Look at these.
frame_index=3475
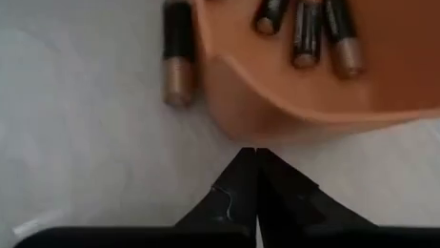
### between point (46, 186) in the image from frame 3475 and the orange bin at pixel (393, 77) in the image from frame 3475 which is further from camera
orange bin at pixel (393, 77) in the image from frame 3475

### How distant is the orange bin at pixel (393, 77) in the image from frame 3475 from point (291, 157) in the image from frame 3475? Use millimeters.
66

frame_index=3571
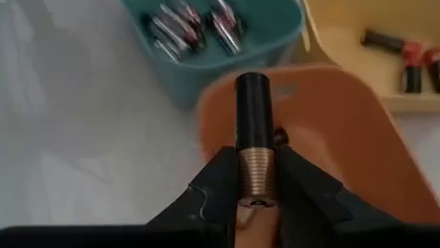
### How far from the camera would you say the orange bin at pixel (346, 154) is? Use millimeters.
196

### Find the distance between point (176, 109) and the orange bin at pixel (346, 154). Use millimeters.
119

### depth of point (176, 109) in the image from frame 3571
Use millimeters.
228

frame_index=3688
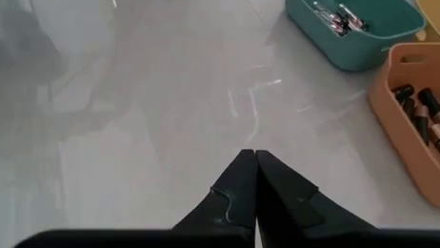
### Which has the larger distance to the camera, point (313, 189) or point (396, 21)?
point (396, 21)

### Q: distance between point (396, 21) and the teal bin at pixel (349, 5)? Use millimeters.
68

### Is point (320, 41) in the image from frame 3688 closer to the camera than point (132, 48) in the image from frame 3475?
No

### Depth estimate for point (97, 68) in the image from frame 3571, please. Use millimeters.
238

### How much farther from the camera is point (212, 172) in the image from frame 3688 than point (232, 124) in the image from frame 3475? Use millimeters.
136

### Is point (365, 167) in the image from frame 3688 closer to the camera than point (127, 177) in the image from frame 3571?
No

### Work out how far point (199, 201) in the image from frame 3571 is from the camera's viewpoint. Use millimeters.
69

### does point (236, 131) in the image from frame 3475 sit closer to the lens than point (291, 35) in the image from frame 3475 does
Yes

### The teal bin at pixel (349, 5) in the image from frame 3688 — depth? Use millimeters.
396

